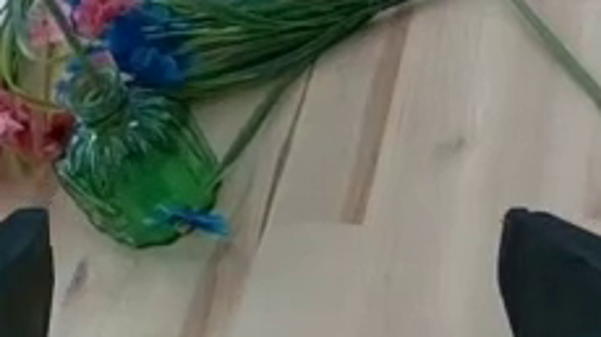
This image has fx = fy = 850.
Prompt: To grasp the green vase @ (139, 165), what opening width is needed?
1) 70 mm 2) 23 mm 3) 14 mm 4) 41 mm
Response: 1) 70 mm

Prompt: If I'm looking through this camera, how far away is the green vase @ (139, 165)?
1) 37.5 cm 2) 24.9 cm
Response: 1) 37.5 cm

